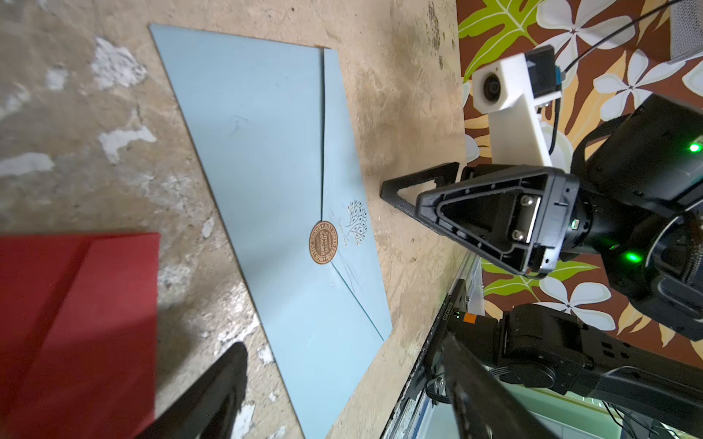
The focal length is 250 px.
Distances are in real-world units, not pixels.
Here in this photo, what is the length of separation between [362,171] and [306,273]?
0.299 feet

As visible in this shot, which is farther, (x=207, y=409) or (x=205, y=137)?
(x=205, y=137)

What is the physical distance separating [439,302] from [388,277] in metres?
0.175

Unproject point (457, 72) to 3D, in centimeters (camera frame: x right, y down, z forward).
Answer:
(20.5, -25.1, 46.2)

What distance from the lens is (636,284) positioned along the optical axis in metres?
0.195

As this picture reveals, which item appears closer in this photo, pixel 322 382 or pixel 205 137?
pixel 205 137

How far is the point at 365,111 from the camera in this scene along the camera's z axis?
0.204 m

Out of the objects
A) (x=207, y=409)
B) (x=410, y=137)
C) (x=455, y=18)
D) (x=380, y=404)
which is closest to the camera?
(x=207, y=409)

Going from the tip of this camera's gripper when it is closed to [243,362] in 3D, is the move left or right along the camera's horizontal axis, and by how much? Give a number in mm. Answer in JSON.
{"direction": "left", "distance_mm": 39}

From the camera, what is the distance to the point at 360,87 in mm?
199

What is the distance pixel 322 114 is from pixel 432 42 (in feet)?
0.930

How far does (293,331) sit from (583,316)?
67.8 centimetres

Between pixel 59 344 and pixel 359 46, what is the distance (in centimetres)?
22.5

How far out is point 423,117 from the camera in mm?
314

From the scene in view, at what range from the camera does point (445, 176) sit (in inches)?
9.04

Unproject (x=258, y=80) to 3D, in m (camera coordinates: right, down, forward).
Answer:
(-0.045, -0.064, 0.123)

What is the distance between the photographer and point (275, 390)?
0.133 meters

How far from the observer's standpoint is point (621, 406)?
0.877 ft

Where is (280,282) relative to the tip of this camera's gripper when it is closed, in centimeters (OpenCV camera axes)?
(-3.8, -1.6, 3.9)

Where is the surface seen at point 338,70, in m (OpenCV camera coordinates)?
(-0.007, -0.095, 0.172)

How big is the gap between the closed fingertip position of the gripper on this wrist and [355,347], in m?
0.105

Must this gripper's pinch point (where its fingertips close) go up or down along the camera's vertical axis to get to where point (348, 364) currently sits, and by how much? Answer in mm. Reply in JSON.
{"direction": "down", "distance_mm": 53}

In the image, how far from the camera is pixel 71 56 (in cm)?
7.4

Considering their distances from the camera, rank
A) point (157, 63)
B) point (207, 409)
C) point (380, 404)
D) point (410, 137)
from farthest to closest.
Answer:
point (410, 137)
point (380, 404)
point (157, 63)
point (207, 409)

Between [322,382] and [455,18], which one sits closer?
[322,382]

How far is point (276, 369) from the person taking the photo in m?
0.134

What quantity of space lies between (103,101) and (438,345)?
1.221ft
